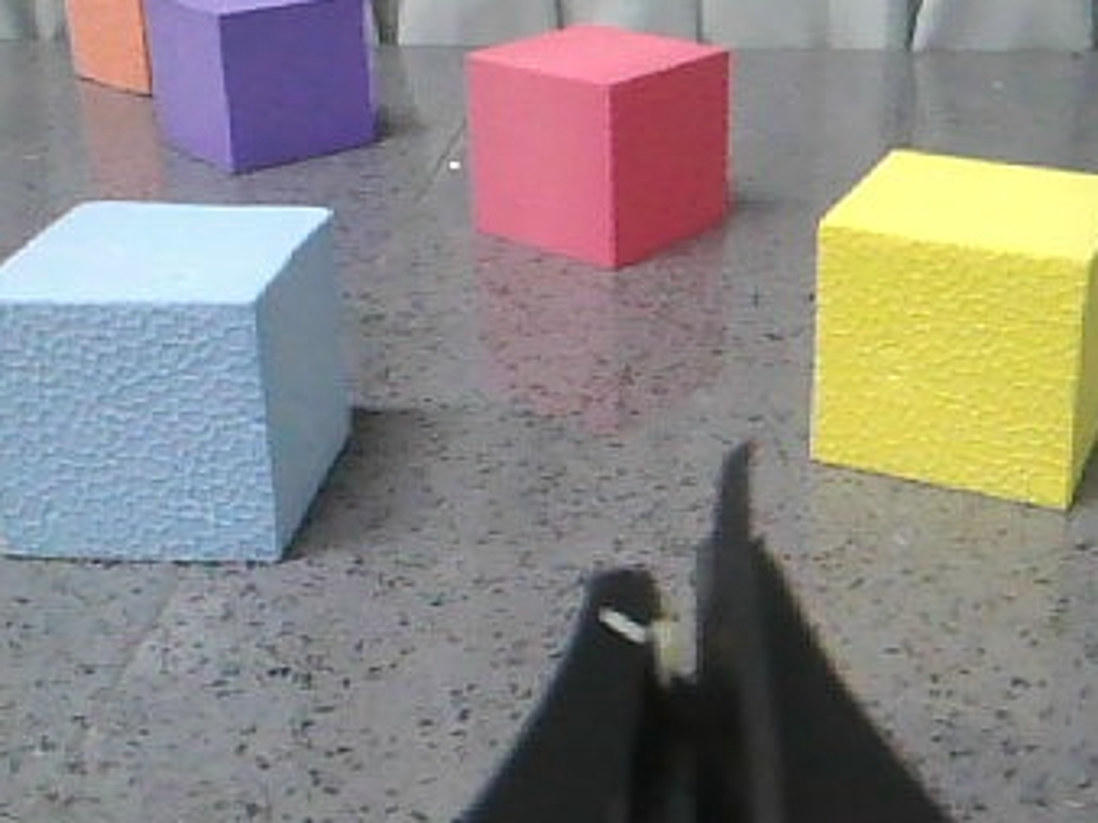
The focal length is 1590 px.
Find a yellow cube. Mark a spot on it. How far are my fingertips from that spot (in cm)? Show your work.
Where the fingertips would meet: pixel (701, 685), depth ≈ 11.7 cm
Yellow cube: pixel (970, 325), depth ≈ 34.7 cm
Ahead = object depth - fingertip depth = 34.7 - 11.7 = 23.0 cm
Right of the fingertips ≈ 6.4 cm
Down from the fingertips ≈ -1.5 cm
Total distance = √(ahead² + right² + down²) = √(23.0² + 6.4² + (-1.5)²) = 23.9 cm
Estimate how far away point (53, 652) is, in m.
0.30
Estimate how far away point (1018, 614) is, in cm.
31.4
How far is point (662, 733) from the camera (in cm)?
9.1
